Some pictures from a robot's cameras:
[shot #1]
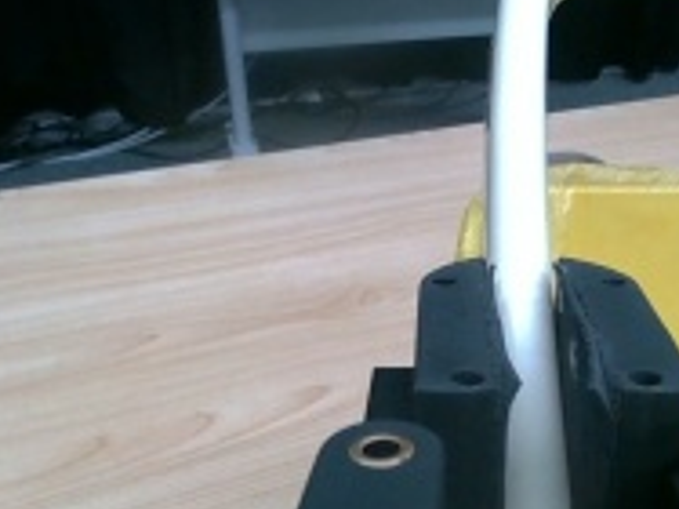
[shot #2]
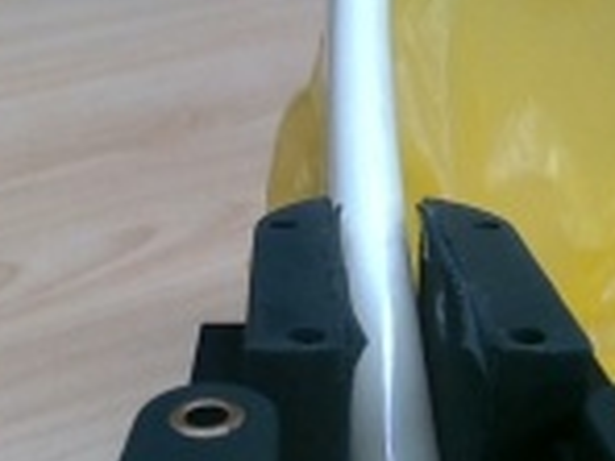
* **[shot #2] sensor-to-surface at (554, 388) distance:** 75 mm.
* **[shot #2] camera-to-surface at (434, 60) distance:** 178 mm.
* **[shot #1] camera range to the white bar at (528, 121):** 126 mm.
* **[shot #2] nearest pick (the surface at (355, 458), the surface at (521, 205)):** The surface at (355, 458).
